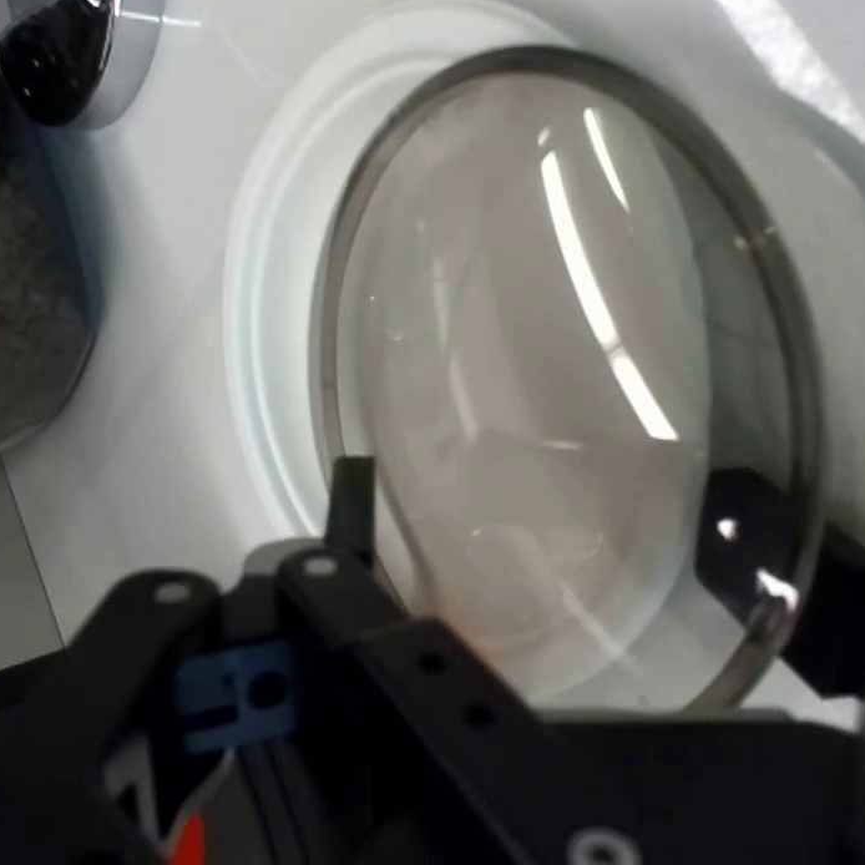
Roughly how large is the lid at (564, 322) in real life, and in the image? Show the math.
Real size ≈ 12.6 cm
Edge pixels: (558, 48), (574, 691)
Apparent size = √((574 − 558)² + (691 − 48)²) = 643 px
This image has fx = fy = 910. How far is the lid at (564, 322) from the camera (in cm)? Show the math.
Depth = focal length × real size ÷ apparent size = 910 × 12.6 ÷ 643 = 17.8 cm
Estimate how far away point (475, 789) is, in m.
0.075
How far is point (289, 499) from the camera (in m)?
0.260
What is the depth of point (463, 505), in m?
0.205
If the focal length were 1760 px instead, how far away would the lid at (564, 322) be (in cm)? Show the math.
Depth = focal length × real size ÷ apparent size = 1760 × 12.6 ÷ 643 = 34.5 cm
